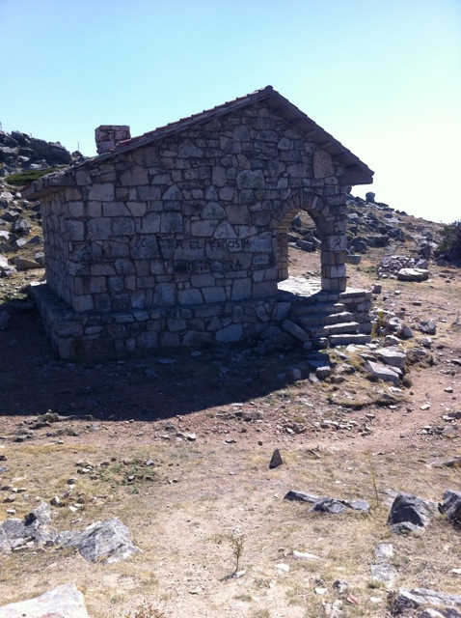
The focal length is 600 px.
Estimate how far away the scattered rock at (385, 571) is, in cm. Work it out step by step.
Edge pixels: (370, 572), (397, 572)
Actual span ≈ 19.5 cm
Span in the image = 397 - 370 = 27 px
Distance = focal length * actual span / span in the image = 600 * 19.5 / 27 = 433.3 cm
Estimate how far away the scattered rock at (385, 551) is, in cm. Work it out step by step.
Edge pixels: (374, 551), (394, 551)
Actual span ≈ 15.4 cm
Span in the image = 394 - 374 = 20 px
Distance = focal length * actual span / span in the image = 600 * 15.4 / 20 = 462.0 cm
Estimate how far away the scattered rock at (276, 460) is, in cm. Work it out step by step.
Edge pixels: (278, 448), (270, 469)
Actual span ≈ 26.7 cm
Span in the image = sqrt((278 - 270)^2 + (469 - 448)^2) = 22 px
Distance = focal length * actual span / span in the image = 600 * 26.7 / 22 = 728.2 cm
